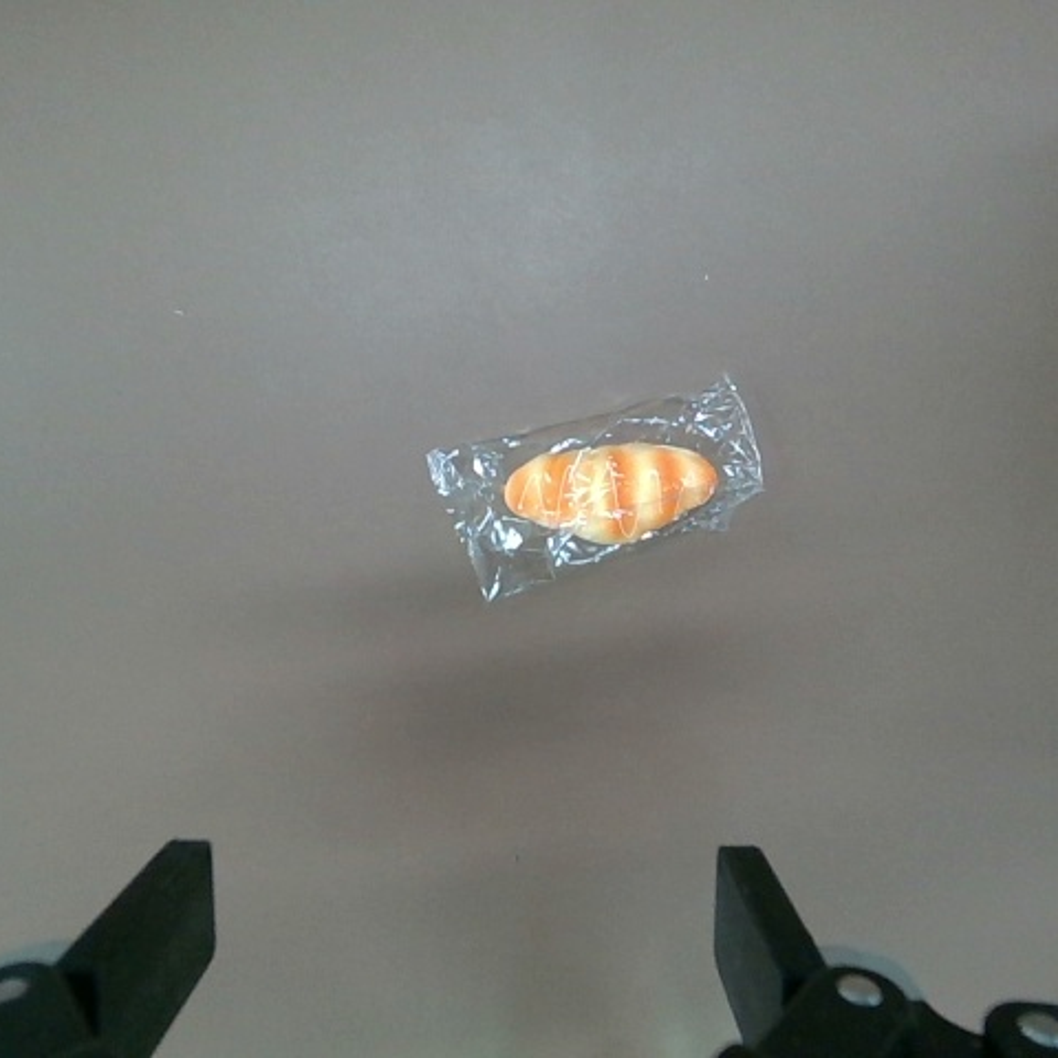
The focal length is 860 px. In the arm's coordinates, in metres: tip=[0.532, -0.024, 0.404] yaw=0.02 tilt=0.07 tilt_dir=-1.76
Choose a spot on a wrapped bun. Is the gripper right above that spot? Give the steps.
Wrapped bun: at (607, 488)
Where the gripper would land: (507, 481)
Offset right in the picture ≈ 0.063 m
Offset up in the picture ≈ -0.004 m
Picture right, in the arm's axes = (cos(yaw), sin(yaw)) = (cos(0.02), sin(0.02)) = (1.000, 0.020)
Picture up, in the arm's axes = (-sin(yaw), cos(yaw)) = (-0.020, 1.000)
Move = offset right × picture right + offset up × picture up = 0.063 × (1.000, 0.020) + (-0.004) × (-0.020, 1.000) = (0.063, -0.003) m
New position = tip + move = (0.532, -0.024) + (0.063, -0.003) = (0.595, -0.027) m
Distance to move = √(0.063² + (-0.003)²) = 0.063 m
Lined up (within 0.02 m)? 0.063 ≥ 0.02, so no
